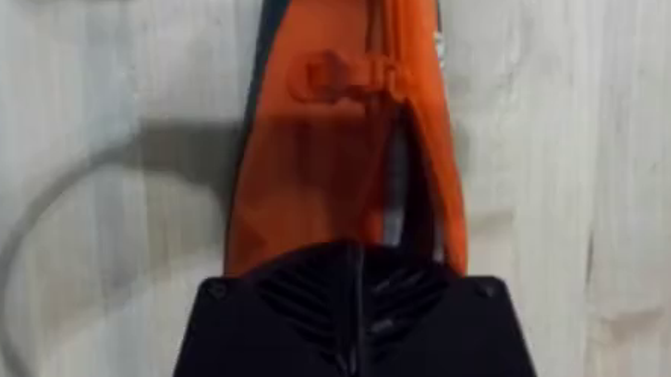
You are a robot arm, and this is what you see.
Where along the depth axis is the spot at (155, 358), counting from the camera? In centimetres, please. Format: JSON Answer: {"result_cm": 27.4}
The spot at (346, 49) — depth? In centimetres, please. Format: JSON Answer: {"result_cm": 20.3}
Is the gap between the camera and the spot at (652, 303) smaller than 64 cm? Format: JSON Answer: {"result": true}
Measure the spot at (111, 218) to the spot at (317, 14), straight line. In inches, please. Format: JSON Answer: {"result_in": 5.4}
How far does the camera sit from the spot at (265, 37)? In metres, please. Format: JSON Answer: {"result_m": 0.257}
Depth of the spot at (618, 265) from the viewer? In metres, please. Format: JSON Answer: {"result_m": 0.301}
